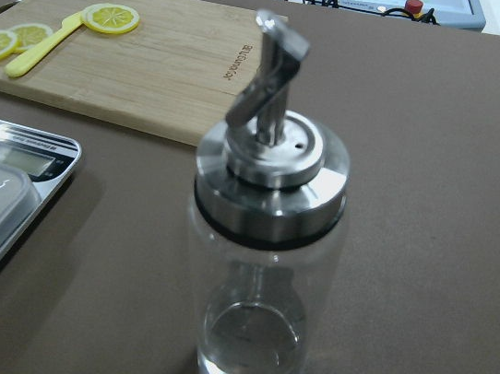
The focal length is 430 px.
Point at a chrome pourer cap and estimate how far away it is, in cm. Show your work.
Position in the image: (274, 167)
Endpoints: (226, 115), (348, 168)
Apparent size = √((348 − 226)² + (168 − 115)²) = 133 px
Actual size ≈ 4.3 cm
Distance = focal length × actual size / apparent size = 430 × 4.3 / 133 = 13.9 cm
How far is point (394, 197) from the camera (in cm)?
34.5
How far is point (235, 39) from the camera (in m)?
0.485
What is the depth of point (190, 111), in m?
0.390
